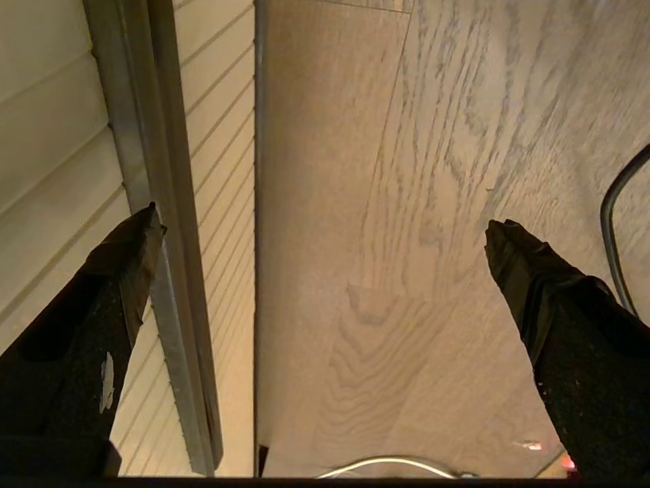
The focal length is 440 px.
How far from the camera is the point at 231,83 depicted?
0.767 feet

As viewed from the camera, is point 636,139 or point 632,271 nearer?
point 636,139

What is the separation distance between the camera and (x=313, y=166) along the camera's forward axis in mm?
439

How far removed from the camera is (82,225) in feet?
0.420

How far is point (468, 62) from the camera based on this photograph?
355 millimetres

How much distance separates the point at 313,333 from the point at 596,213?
1.184ft

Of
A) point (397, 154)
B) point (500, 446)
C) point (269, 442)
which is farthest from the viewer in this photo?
point (269, 442)

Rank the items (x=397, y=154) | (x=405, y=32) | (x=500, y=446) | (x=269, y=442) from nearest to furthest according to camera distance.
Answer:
(x=405, y=32), (x=397, y=154), (x=500, y=446), (x=269, y=442)

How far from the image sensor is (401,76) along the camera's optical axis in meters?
0.369

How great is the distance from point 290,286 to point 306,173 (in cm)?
17.2

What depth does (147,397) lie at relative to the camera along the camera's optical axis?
7.87 inches

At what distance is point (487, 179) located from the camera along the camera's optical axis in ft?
1.377

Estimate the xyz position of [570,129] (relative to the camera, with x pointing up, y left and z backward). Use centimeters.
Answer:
(9.3, -20.0, -37.9)

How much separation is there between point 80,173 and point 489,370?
594 mm

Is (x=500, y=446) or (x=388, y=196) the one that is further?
(x=500, y=446)

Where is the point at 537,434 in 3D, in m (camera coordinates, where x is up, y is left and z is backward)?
(-0.287, -0.317, -0.684)

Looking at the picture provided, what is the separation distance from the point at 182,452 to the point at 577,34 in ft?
1.299

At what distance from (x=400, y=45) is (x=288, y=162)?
14.9 cm

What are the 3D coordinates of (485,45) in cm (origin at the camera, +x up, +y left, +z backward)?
(15.0, -12.0, -34.5)

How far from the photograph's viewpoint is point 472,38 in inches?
13.52

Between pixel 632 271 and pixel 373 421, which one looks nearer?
pixel 632 271

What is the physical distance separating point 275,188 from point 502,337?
333mm

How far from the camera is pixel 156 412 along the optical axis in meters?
0.213
